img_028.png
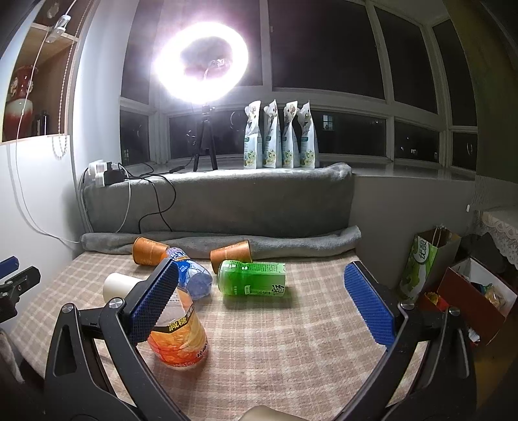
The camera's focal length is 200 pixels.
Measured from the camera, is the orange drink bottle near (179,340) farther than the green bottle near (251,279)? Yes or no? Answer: no
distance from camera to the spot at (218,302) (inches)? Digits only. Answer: 12.9
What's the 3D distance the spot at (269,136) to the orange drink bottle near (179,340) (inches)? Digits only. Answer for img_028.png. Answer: 23.6
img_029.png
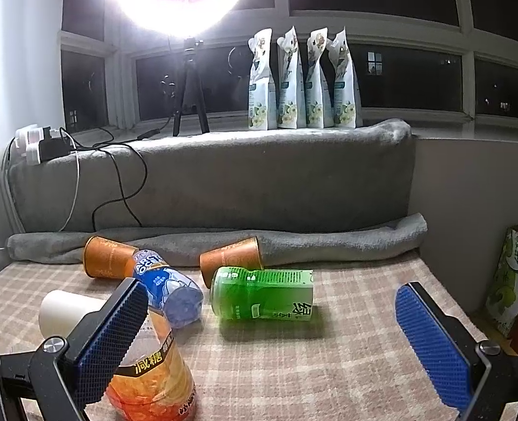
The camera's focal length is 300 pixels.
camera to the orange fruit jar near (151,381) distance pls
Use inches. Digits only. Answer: 7.5
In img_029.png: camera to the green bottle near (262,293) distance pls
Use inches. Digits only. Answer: 13.0
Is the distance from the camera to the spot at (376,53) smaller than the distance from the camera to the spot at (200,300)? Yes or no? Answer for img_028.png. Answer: no
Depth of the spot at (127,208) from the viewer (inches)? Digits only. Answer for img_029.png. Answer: 20.1
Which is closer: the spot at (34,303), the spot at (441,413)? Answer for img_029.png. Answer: spot at (441,413)
